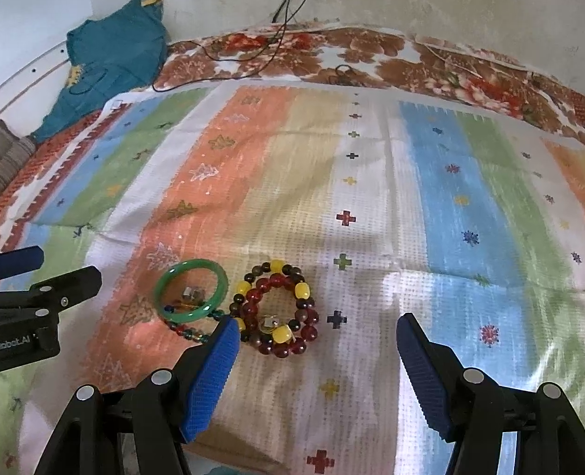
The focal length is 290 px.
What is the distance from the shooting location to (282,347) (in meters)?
0.209

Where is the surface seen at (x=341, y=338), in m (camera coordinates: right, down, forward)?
(0.037, 0.079, 0.212)

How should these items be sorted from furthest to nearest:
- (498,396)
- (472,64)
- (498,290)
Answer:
1. (472,64)
2. (498,290)
3. (498,396)

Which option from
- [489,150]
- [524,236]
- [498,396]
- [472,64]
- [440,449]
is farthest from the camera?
[472,64]

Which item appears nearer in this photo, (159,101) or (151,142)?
(151,142)

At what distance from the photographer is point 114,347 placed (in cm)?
21.3

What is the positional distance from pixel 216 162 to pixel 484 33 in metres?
0.805

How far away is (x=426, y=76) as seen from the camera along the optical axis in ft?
1.749

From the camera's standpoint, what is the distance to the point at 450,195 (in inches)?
11.99

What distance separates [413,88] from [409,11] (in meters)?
0.312

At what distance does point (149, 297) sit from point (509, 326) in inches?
13.38

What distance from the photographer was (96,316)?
0.233m

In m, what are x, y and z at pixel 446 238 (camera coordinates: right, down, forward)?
(0.157, 0.000, 0.265)

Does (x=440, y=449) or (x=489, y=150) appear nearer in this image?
(x=440, y=449)

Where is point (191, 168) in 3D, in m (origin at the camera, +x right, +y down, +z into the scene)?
(-0.138, -0.092, 0.363)

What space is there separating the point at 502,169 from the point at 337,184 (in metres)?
0.270

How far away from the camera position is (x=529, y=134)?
41.7 centimetres

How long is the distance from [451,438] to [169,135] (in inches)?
19.62

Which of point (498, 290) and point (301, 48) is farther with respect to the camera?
point (301, 48)

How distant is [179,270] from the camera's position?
0.267 meters

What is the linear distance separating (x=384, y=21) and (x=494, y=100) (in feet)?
1.250

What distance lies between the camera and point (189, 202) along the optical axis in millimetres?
324

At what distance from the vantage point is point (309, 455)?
6.23 inches
